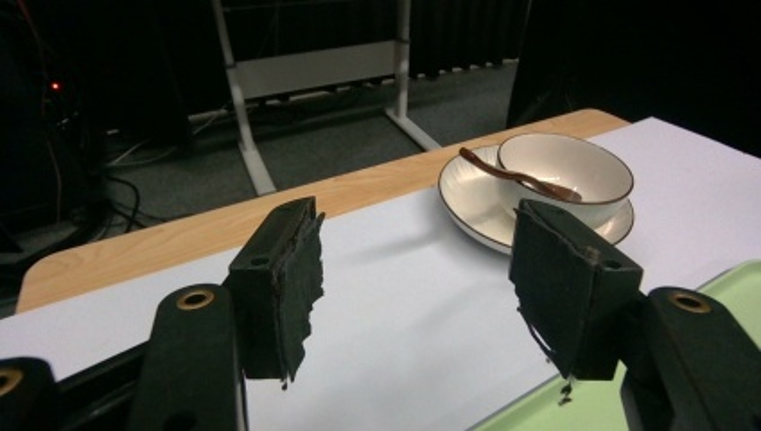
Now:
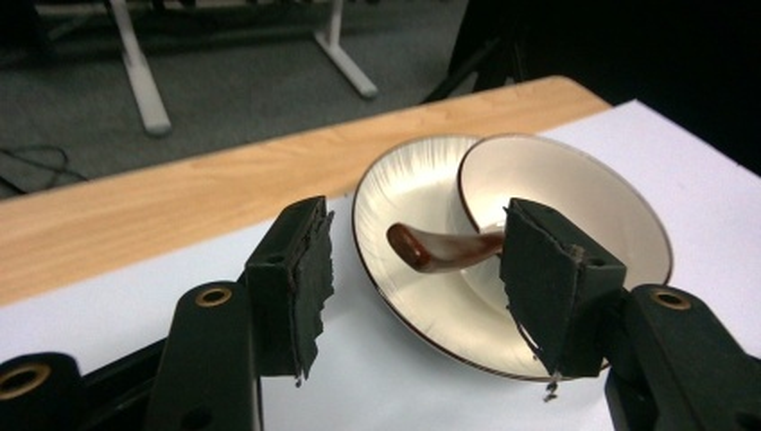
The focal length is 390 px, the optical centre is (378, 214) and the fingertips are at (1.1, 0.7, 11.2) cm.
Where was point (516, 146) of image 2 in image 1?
[536, 140]
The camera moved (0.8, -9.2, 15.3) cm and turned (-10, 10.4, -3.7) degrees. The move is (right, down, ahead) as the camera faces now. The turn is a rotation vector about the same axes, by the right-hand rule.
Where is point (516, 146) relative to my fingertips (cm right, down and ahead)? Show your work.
In image 1: (536, 140)
Lens distortion: small
Corrected for the turn = (536, 140) rotated by (10, -10.4, 3.7) degrees = (470, 81)
Shift in y = 81 − 146 = -65 px
Pixels from centre = 81 − 214 = -133 px
Depth = (focal length × move down − pixels from centre × move ahead) ÷ shift = (390 × (-9.2) − (-133) × 15.3) ÷ (-65) = (-3588 − (-2034.9)) ÷ (-65) = -1553.1 ÷ (-65) = 23.9 cm
Right of the camera = (x − centre x) × depth ÷ focal length = (516 − 378) × 23.9 ÷ 390 = 8.5 cm
Down from the camera = (y − centre y) × depth ÷ focal length = (146 − 214) × 23.9 ÷ 390 = -4.2 cm
From the fingertips = (right, down, depth) − fingertips = (8.5, -4.2, 23.9) − (1.1, 0.7, 11.2) = (7.4, -4.9, 12.7) cm
Between the fingers? no
